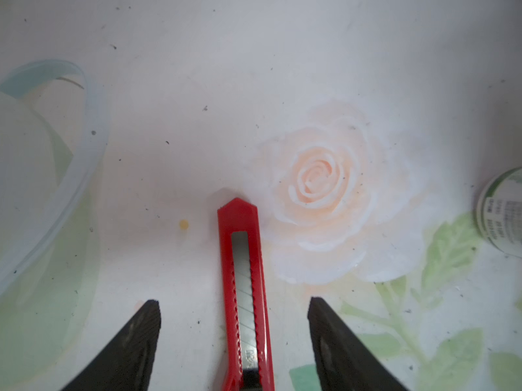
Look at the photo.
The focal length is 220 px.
<question>What's the fingertip-to-target distance if the target is the red art knife at (250, 368)? Round it.</question>
<answer>3 inches</answer>
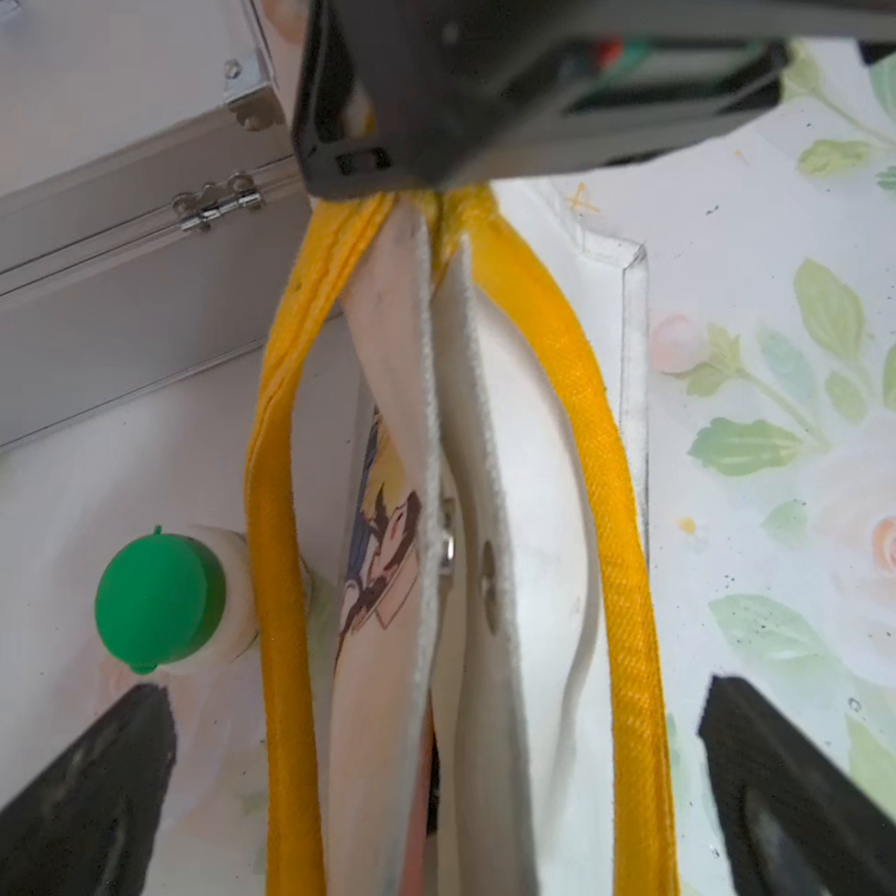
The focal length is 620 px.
<question>What's the fingertip-to-target distance if the target is the green cap at (160, 593)? Round it.</question>
<answer>6 inches</answer>
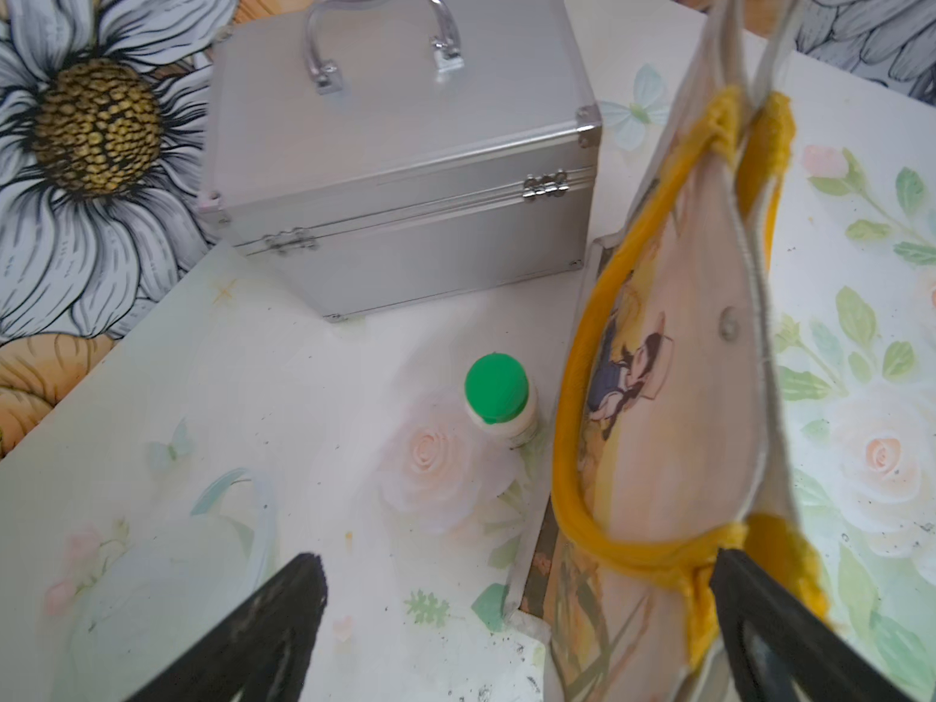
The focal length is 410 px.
<question>What's the fingertip-to-target distance if the target is the green cap at (496, 389)? Round it.</question>
<answer>6 inches</answer>
